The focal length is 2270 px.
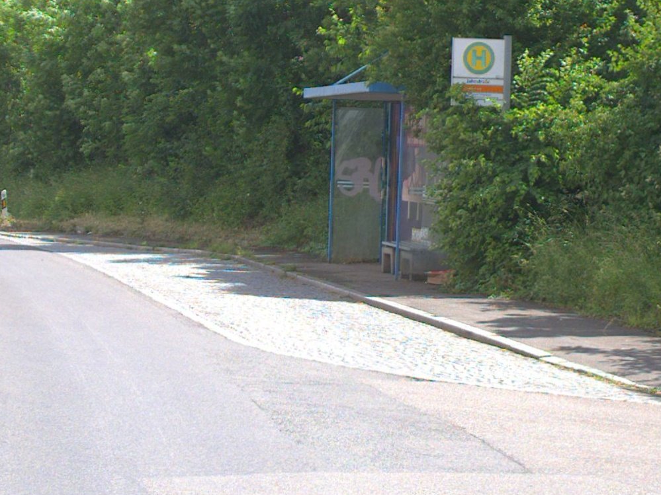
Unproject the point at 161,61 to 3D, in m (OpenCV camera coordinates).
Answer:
(-4.27, -4.67, 57.22)

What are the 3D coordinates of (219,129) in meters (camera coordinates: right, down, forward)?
(-2.68, -2.81, 54.54)

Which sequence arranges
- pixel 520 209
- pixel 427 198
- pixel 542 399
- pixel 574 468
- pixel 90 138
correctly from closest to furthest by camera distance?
pixel 574 468, pixel 542 399, pixel 520 209, pixel 427 198, pixel 90 138

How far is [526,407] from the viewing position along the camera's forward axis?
1684 centimetres

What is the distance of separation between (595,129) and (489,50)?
8.52ft

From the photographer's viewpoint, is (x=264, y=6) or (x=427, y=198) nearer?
(x=427, y=198)

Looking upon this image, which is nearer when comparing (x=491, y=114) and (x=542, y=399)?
(x=542, y=399)

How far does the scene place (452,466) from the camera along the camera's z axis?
1270 cm

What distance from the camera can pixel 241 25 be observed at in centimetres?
4791

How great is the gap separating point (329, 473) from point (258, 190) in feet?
120

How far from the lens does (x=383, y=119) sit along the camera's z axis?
37.5 meters

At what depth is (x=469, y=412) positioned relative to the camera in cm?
1596

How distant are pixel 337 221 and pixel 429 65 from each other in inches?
430

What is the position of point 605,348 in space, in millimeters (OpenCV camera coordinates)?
(2672, 978, 22151)

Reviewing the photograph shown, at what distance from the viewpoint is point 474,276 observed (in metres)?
31.6

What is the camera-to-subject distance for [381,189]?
1469 inches

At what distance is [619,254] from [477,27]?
4932mm

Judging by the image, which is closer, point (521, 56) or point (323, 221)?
point (521, 56)

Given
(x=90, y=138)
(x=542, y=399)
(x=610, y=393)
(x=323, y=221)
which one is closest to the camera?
(x=542, y=399)

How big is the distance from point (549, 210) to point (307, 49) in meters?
17.4

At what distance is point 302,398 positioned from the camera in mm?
16338

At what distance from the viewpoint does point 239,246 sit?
4183 cm

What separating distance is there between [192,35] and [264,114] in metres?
3.21
